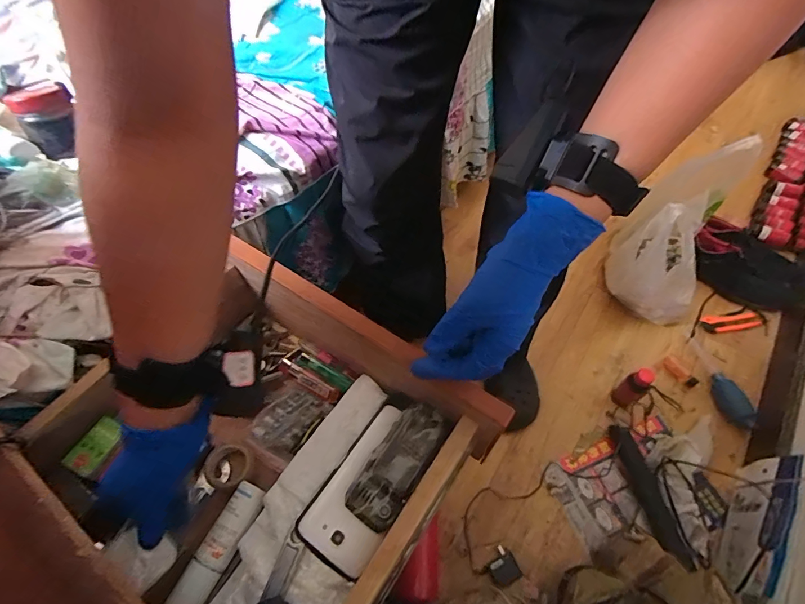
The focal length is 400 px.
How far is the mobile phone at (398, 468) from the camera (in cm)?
39.1
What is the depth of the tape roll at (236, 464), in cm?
44.1
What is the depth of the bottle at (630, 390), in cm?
80.1
